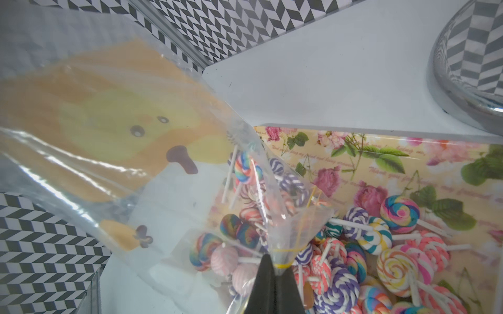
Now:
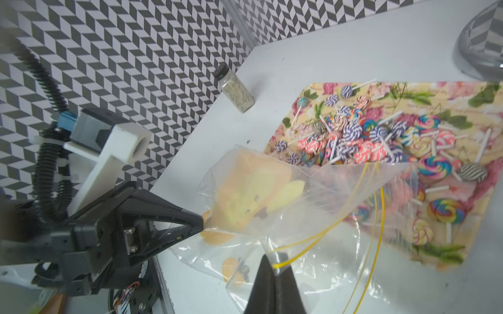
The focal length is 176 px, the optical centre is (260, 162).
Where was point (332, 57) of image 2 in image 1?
[279, 81]
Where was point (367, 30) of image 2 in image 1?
[315, 40]
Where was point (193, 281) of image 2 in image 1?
out of view
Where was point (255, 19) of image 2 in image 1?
[195, 39]
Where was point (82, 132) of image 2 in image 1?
out of view
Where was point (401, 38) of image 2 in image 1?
[355, 51]
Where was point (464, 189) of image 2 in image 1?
out of view
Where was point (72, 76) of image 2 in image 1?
out of view
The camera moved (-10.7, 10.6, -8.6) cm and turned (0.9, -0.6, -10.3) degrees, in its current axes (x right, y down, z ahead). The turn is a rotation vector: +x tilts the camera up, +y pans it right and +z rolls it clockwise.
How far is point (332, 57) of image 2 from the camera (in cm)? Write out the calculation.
Same point in image 1: (279, 81)
Lens distortion: small, but non-square pixels can throw off triangulation
Estimated depth: about 42.0 cm
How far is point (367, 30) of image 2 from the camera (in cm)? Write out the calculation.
Same point in image 1: (315, 40)
Lens distortion: small, but non-square pixels can throw off triangulation
Estimated depth: about 40.7 cm
